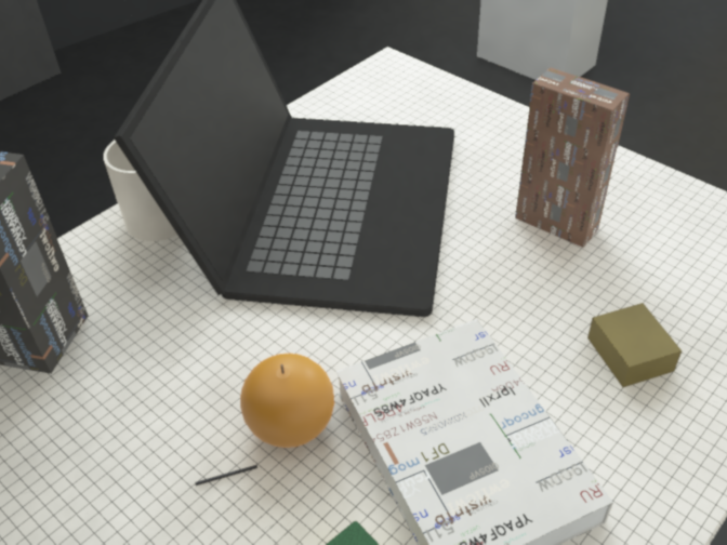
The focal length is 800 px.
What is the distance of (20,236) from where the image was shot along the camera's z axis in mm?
708

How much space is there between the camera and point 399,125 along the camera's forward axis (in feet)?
3.444

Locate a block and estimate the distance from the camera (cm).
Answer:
(633,344), 74.7 cm

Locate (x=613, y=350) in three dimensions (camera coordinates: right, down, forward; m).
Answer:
(0.236, 0.074, 0.748)

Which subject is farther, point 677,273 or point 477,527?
point 677,273

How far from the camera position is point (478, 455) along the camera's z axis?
665mm

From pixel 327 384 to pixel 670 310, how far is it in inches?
14.68

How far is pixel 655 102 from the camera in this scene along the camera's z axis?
2.637 meters

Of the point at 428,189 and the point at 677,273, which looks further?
the point at 428,189

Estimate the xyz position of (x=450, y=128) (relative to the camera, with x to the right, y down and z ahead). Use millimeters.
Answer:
(114, -188, 1043)

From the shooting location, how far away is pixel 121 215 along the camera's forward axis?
95.5 cm

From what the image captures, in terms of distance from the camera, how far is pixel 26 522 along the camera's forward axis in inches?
26.54

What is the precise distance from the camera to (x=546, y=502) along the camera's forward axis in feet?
2.074

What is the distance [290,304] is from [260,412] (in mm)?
187

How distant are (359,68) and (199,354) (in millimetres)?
561

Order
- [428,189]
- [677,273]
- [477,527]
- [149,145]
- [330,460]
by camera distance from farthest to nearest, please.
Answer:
[428,189] → [677,273] → [149,145] → [330,460] → [477,527]

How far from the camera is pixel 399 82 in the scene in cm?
114.8

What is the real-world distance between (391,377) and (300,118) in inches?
18.48

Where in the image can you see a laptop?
(286, 182)
